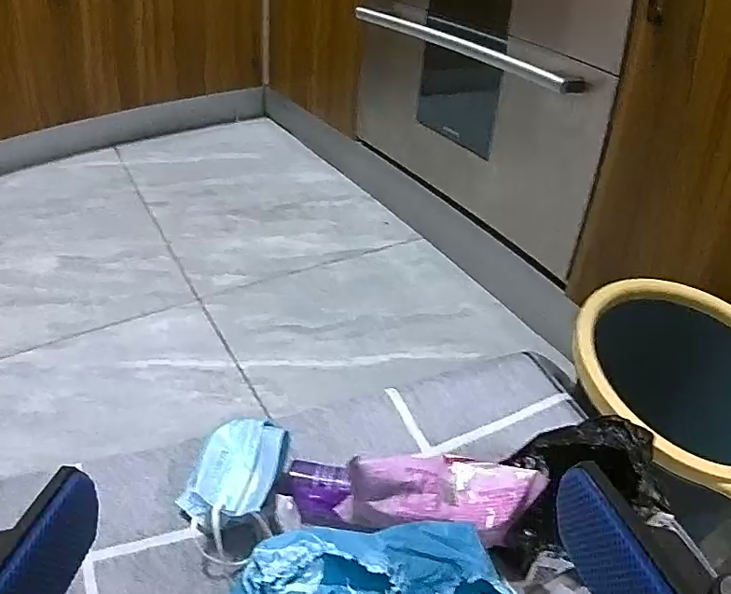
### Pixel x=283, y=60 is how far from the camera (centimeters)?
about 139.4 centimeters

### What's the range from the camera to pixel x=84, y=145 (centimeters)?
about 133.3 centimeters

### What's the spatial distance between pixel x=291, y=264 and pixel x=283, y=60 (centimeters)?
about 68.8 centimeters

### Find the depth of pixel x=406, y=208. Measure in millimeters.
about 1120 millimeters

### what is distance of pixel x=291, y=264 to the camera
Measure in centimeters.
about 100.1 centimeters

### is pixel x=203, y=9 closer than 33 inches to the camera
no

